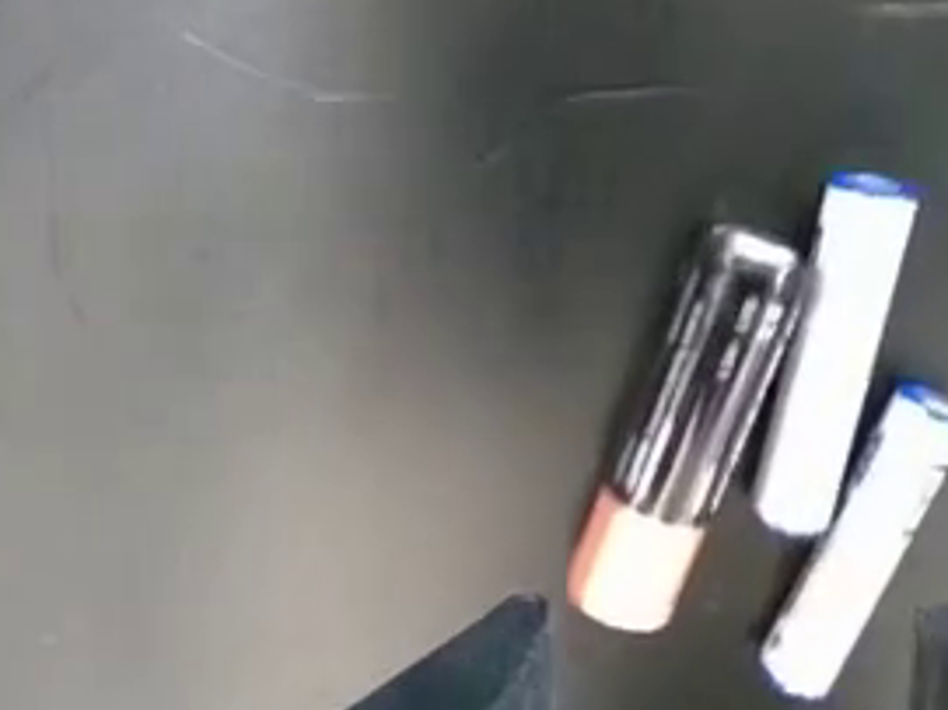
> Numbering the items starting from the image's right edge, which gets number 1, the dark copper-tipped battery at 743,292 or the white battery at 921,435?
the white battery
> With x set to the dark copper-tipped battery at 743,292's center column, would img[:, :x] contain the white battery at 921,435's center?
no
